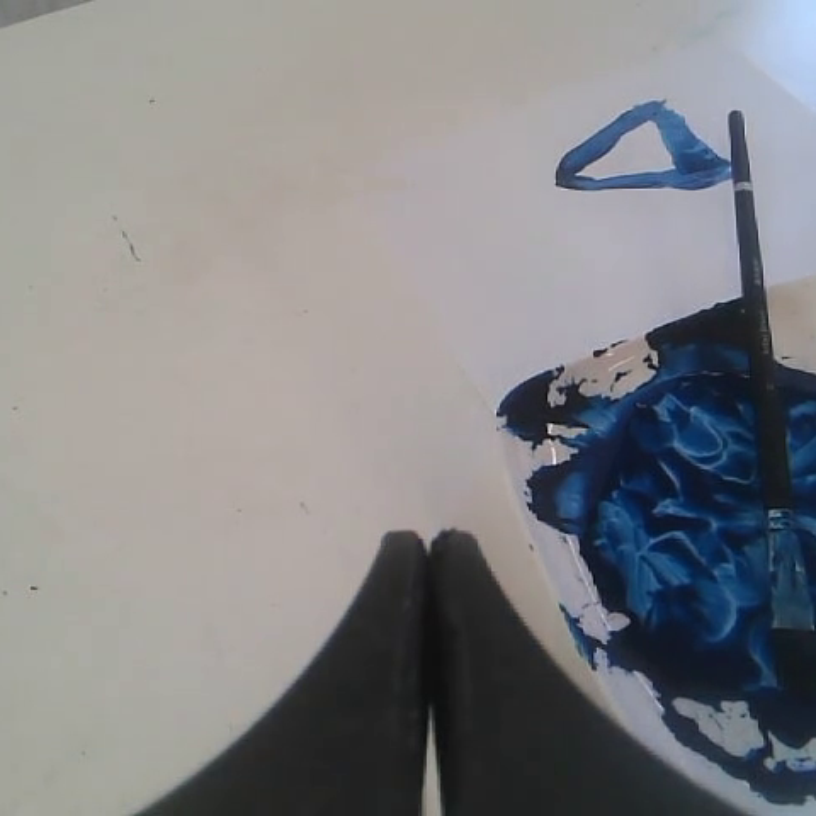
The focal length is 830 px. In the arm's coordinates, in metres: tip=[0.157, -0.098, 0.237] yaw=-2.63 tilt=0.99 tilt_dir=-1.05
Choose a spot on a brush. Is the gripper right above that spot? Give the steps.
Brush: at (801, 662)
Where the gripper would land: below the picture
Gap right in the picture ≈ 0.152 m
Gap up in the picture ≈ 0.060 m
Picture right, in the arm's axes = (cos(yaw), sin(yaw)) = (cos(-2.63), sin(-2.63)) = (-0.872, -0.490)
Picture up, in the arm's axes = (-sin(yaw), cos(yaw)) = (0.490, -0.872)
Move = gap right · picture right + gap up · picture up = 0.152 · (-0.872, -0.490) + 0.060 · (0.490, -0.872) = (-0.103, -0.127) m
Target = tip + move = (0.157, -0.098) + (-0.103, -0.127) = (0.054, -0.225) m
Distance to move = √((-0.103)² + (-0.127)²) = 0.164 m
Lined up (within 0.02 m)? 0.164 ≥ 0.02, so no
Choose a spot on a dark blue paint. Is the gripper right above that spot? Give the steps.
Dark blue paint: at (653, 492)
Where the gripper would land: below the picture
Gap right in the picture ≈ 0.106 m
Gap up in the picture ≈ 0.137 m
Picture right, in the arm's axes = (cos(yaw), sin(yaw)) = (cos(-2.63), sin(-2.63)) = (-0.872, -0.490)
Picture up, in the arm's axes = (-sin(yaw), cos(yaw)) = (0.490, -0.872)
Move = gap right · picture right + gap up · picture up = 0.106 · (-0.872, -0.490) + 0.137 · (0.490, -0.872) = (-0.025, -0.171) m
Target = tip + move = (0.157, -0.098) + (-0.025, -0.171) = (0.132, -0.269) m
Distance to move = √((-0.025)² + (-0.171)²) = 0.173 m
Lined up (within 0.02 m)? 0.173 ≥ 0.02, so no
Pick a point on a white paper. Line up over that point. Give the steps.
White paper: at (538, 272)
Where the gripper would land: below the picture
Gap right in the picture ≈ 0.065 m
Gap up in the picture ≈ 0.279 m
Picture right, in the arm's axes = (cos(yaw), sin(yaw)) = (cos(-2.63), sin(-2.63)) = (-0.872, -0.490)
Picture up, in the arm's axes = (-sin(yaw), cos(yaw)) = (0.490, -0.872)
Move = gap right · picture right + gap up · picture up = 0.065 · (-0.872, -0.490) + 0.279 · (0.490, -0.872) = (0.080, -0.275) m
Target = tip + move = (0.157, -0.098) + (0.080, -0.275) = (0.237, -0.373) m
Distance to move = √(0.080² + (-0.275)²) = 0.286 m
Lined up already (within 0.02 m)? 0.286 ≥ 0.02, so no
